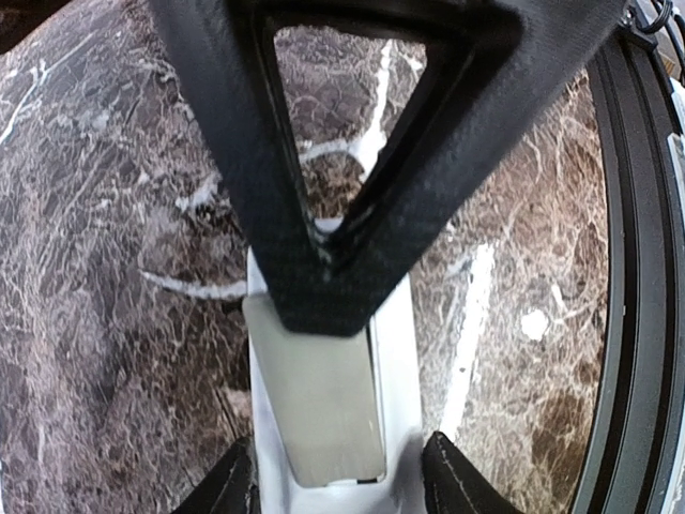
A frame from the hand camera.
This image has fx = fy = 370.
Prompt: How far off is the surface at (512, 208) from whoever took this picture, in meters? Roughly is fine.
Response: 0.13 m.

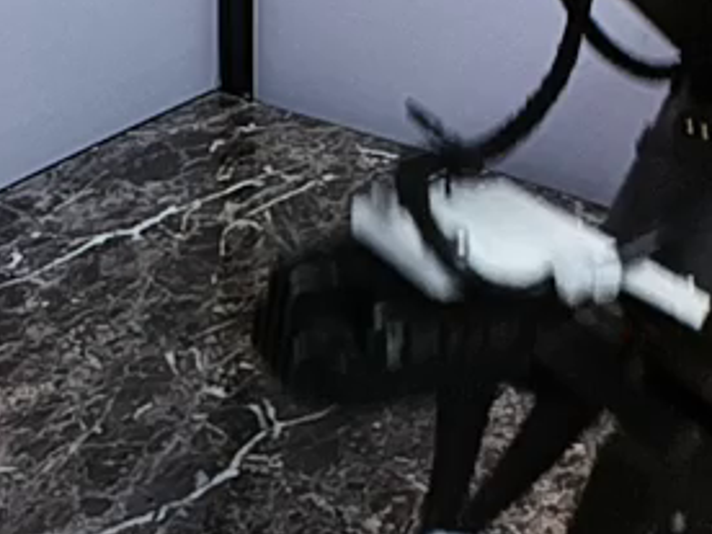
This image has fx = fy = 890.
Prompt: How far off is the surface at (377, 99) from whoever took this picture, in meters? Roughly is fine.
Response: 0.95 m.

